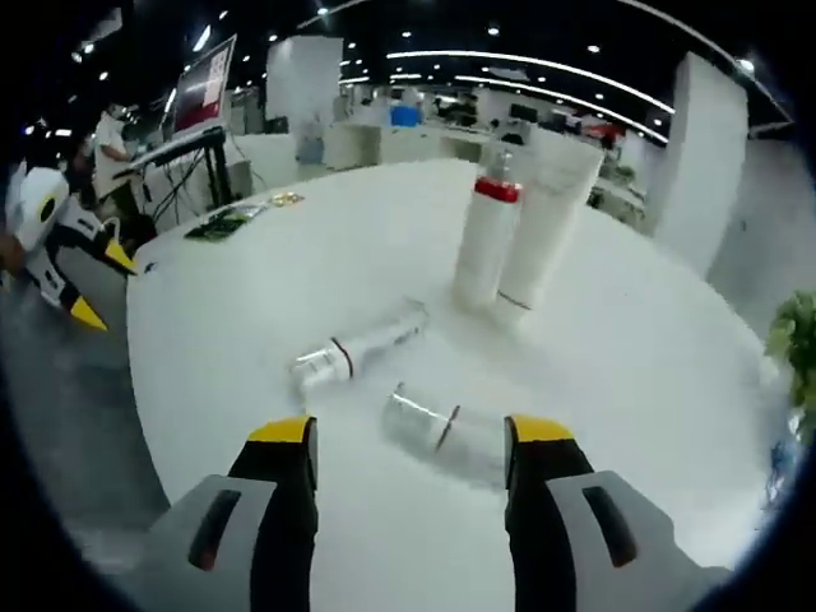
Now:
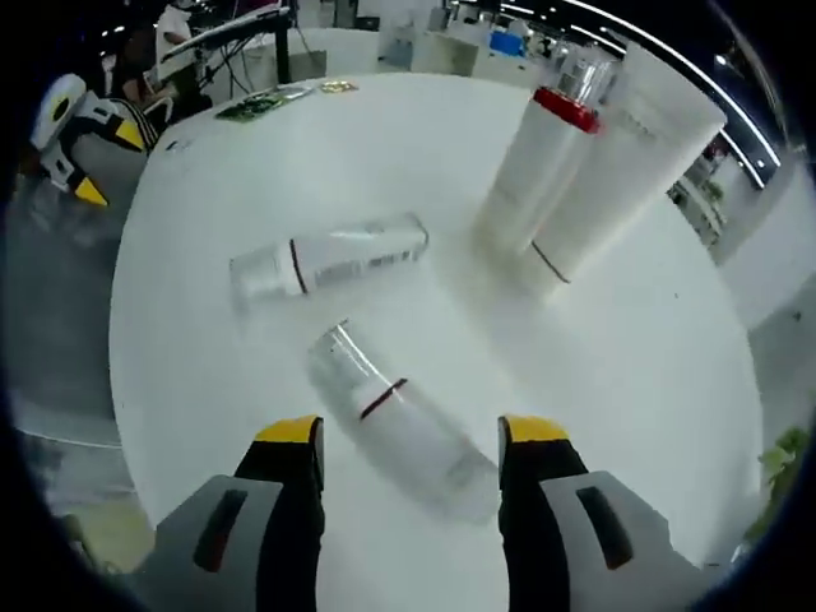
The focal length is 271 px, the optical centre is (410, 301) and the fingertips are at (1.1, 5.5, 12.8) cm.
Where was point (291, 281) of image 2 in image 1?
[342, 369]
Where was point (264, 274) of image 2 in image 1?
[318, 368]
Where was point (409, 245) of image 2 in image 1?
[417, 323]
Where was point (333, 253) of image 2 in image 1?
[369, 341]
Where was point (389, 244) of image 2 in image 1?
[404, 326]
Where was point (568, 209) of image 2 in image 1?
[516, 260]
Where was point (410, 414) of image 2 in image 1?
[470, 436]
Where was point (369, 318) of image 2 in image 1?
[408, 381]
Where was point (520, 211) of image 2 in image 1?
[482, 275]
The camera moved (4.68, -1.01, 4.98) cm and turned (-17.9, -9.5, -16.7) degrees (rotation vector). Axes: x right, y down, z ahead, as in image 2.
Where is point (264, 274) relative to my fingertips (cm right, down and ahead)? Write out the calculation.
Match in image 1: (318, 368)
Lens distortion: too large to triangulate
Depth ≈ 13.4 cm
Right of the camera ≈ -8.1 cm
Down from the camera ≈ -1.5 cm
From the fingertips = (right, down, depth) - fingertips = (-8.1, -1.5, 13.4) - (1.1, 5.5, 12.8) = (-9.2, -7.0, 0.6) cm
Between the fingers? no
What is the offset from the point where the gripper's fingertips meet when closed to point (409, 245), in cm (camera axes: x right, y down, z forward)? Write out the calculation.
Match in image 1: (417, 323)
Lens distortion: small
Without the rotation = (417, 323) rotated by (17.9, 9.5, 16.7) degrees = (469, 246)
Parallax in x = 469 - 409 = 60 px
Pixels from centre = 469 - 410 = 59 px
Depth = (focal length * move right - pixels from centre * move ahead) / parallax = (271 * 4.68 - 59 * 4.98) / 60 = (1268.28 - 293.82) / 60 = 974.46 / 60 = 16.2 cm
Right of the camera = (x - centre x) * depth / focal length = (409 - 410) * 16.2 / 271 = -0.1 cm
Down from the camera = (y - centre y) * depth / focal length = (245 - 301) * 16.2 / 271 = -3.3 cm
From the fingertips = (right, down, depth) - fingertips = (-0.1, -3.3, 16.2) - (1.1, 5.5, 12.8) = (-1.2, -8.8, 3.4) cm
Between the fingers? no
